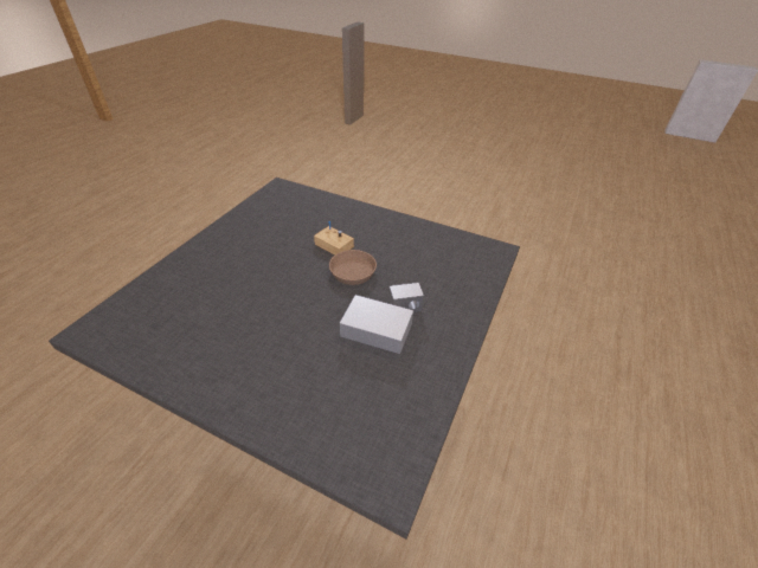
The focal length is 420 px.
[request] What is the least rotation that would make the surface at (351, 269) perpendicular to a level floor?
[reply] ~90°
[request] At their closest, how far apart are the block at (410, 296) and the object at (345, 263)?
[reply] ~7.6 centimetres
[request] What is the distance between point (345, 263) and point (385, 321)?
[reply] ~24.3 centimetres
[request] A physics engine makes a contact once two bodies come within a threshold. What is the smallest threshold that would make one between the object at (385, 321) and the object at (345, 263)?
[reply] ~6.9 centimetres
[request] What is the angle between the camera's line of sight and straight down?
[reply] ~47°
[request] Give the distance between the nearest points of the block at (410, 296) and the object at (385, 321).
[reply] ~1.2 centimetres
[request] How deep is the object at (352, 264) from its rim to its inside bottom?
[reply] ~1.7 centimetres
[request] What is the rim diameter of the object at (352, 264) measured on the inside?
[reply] ~10.6 centimetres
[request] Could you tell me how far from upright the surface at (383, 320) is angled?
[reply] ~90°
